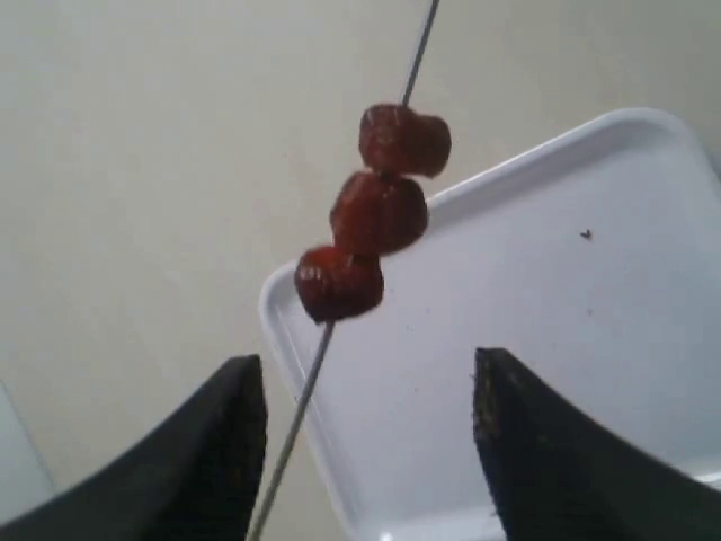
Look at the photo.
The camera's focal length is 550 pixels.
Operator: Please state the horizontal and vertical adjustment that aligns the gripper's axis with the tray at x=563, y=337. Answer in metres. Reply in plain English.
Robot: In gripper coordinates, pointing the fingers straight at the tray at x=563, y=337 calls for a shift of 0.11m right and 0.08m down.
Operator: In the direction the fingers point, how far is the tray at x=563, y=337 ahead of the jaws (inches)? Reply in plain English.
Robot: The fingertips would draw level with the tray at x=563, y=337 after a forward move of 6in.
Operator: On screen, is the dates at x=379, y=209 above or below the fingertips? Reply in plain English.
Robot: The dates at x=379, y=209 appears above the fingertips in the image.
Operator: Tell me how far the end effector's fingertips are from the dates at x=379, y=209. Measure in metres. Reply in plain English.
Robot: From the fingertips, the distance to the dates at x=379, y=209 comes to 0.06m.
